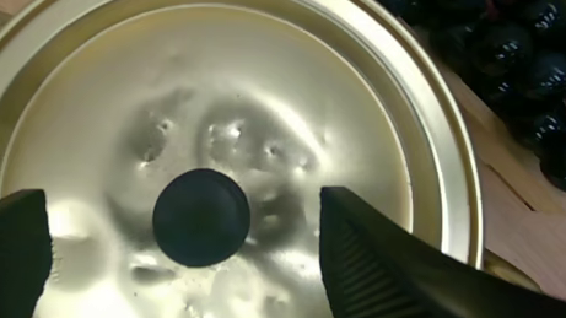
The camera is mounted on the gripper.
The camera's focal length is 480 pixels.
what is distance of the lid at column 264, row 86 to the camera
The camera is 15.1 cm from the lid at column 264, row 86.
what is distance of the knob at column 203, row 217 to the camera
The camera is 13.6 cm from the knob at column 203, row 217.
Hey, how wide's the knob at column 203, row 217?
About 2.8 cm.
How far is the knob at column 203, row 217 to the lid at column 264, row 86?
It's about 4.5 cm.
